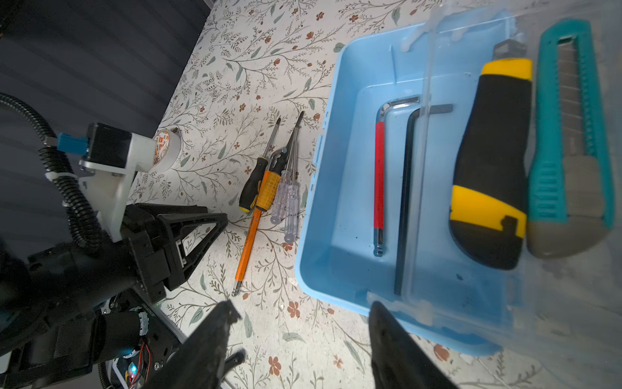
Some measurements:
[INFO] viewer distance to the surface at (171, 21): 0.596 metres
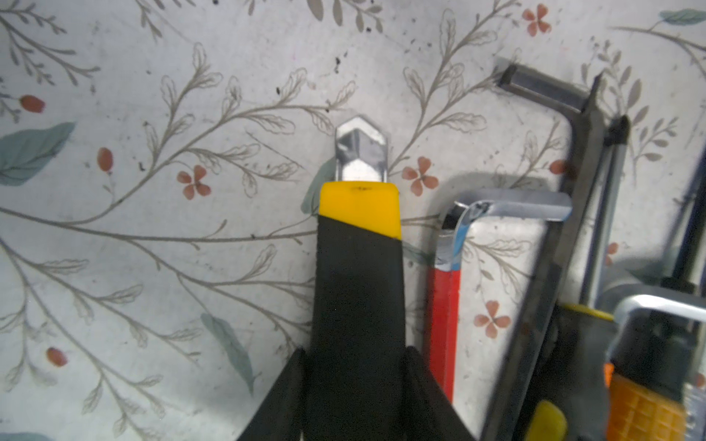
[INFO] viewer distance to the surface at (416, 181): 0.099 metres
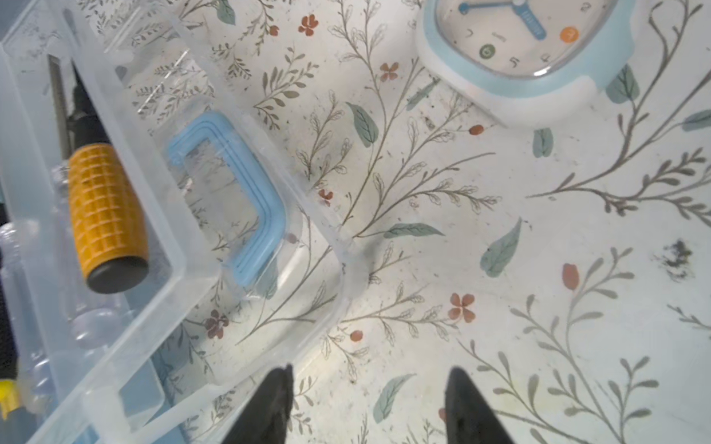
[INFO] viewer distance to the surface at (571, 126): 0.191 metres
